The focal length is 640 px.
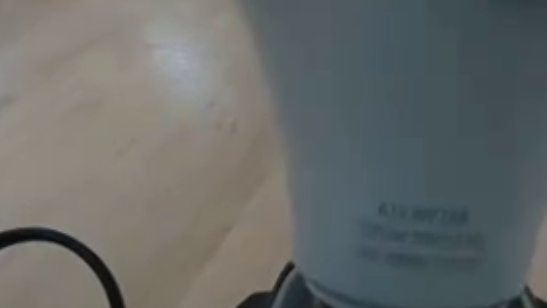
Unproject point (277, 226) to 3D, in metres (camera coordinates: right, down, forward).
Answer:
(0.002, 0.026, 0.230)

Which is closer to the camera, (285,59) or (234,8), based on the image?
(285,59)

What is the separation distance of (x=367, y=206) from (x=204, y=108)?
0.24 m

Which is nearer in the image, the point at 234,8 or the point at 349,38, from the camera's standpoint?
the point at 349,38

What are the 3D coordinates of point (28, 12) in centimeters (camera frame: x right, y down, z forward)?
(-14.2, -8.2, 39.6)

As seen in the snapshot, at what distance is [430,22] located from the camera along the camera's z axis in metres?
0.05

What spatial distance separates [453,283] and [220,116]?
23.1 cm

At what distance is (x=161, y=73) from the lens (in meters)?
0.33

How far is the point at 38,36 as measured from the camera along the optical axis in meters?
0.37

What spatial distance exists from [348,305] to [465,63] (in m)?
0.03

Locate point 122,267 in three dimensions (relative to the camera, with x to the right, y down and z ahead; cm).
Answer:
(-5.0, 3.8, 21.6)

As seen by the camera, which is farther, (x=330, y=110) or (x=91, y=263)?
(x=91, y=263)

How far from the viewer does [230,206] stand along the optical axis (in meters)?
0.24

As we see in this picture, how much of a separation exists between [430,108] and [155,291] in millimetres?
165

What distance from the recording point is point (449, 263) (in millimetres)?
67

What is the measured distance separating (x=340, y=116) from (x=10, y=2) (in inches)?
15.43

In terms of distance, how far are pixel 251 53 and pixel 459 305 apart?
28.3cm

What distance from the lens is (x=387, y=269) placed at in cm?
6.9

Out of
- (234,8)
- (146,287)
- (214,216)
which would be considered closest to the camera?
(146,287)

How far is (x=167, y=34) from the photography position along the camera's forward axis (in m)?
0.37

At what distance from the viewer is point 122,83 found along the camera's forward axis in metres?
0.32

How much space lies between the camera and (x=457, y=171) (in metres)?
0.06

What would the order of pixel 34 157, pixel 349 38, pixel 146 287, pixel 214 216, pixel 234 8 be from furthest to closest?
pixel 234 8 → pixel 34 157 → pixel 214 216 → pixel 146 287 → pixel 349 38
